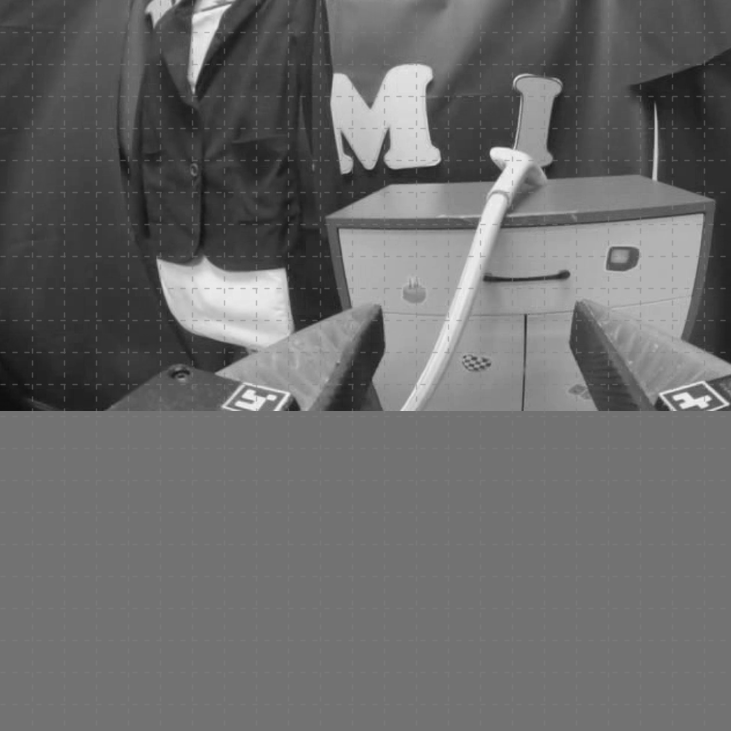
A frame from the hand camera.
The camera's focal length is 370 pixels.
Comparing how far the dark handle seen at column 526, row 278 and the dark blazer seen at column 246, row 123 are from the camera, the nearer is the dark handle.
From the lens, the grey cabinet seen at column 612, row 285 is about 401 mm away.
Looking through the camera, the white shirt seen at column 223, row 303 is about 632 mm away.
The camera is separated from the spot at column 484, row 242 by 405 mm.
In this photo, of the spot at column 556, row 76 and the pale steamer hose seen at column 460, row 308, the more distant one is the spot at column 556, row 76.
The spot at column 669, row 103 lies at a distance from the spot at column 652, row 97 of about 76 mm.
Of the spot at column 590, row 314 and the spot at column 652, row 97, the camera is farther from the spot at column 652, row 97.
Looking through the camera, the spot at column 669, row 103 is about 649 mm away.
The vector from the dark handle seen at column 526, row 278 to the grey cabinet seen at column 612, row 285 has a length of 119 mm.
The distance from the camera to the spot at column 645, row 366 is 79 mm.
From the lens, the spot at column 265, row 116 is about 609 mm away.
